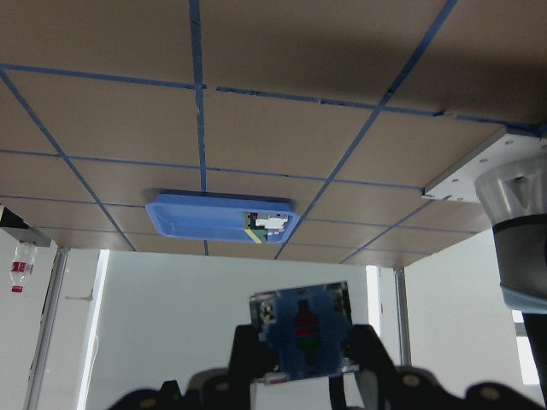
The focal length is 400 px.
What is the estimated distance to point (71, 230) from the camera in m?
1.12

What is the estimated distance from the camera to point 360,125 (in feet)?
1.88

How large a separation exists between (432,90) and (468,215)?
1.782 ft

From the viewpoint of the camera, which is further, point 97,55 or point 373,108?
point 373,108

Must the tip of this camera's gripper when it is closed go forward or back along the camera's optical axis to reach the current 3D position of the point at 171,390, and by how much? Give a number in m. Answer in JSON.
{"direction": "back", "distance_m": 0.039}

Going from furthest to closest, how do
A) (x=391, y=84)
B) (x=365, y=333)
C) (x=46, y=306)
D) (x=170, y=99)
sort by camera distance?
(x=46, y=306) → (x=170, y=99) → (x=391, y=84) → (x=365, y=333)

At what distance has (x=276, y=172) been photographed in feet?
2.39

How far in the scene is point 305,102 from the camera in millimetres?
524

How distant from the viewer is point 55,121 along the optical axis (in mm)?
578

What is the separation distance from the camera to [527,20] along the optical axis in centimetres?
38.5

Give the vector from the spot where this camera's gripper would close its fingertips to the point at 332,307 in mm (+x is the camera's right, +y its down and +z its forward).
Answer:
(10, -20, -8)

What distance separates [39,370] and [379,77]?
132.7 centimetres

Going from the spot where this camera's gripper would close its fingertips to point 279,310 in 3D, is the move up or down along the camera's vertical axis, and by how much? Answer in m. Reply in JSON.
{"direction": "up", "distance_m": 0.019}

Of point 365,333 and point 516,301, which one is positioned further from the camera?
point 516,301

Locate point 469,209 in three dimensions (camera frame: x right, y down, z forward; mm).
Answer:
(436, 17, 900)

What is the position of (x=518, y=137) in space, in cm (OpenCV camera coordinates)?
(34.8, -9.4, 57.2)

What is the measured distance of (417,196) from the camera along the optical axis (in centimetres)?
83.2

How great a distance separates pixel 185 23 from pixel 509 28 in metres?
0.33

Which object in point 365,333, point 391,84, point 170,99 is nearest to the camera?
point 365,333

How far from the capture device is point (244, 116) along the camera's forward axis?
0.56m

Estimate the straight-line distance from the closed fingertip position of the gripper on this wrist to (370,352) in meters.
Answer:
0.03

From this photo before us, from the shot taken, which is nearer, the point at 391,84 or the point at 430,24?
the point at 430,24

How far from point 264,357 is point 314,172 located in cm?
59.9

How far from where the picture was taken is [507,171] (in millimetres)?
649

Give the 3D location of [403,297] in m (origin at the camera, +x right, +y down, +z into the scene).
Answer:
(0.477, 0.363, 1.503)

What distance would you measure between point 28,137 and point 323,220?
0.65m

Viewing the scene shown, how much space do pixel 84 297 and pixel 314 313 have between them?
2530mm
